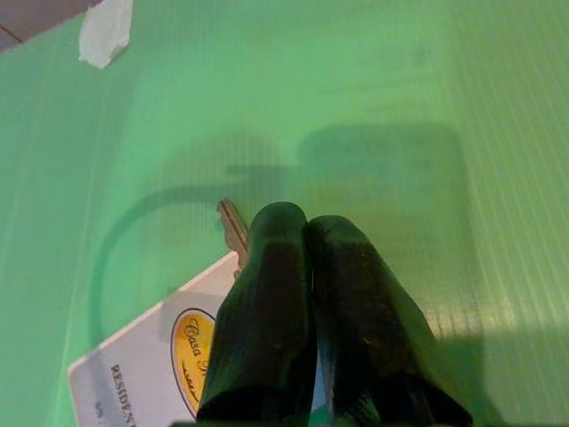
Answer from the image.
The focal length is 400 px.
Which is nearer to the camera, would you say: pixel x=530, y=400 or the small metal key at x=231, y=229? Pixel x=530, y=400, by the look of it.
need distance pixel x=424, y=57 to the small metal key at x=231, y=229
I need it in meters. Estimated: 0.087m.
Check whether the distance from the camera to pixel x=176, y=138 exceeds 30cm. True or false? false
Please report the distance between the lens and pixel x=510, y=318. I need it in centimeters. Around 10.5cm.
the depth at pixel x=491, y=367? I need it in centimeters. Looks like 10.2cm.
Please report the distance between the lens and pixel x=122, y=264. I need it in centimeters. Roughly 15.2cm.
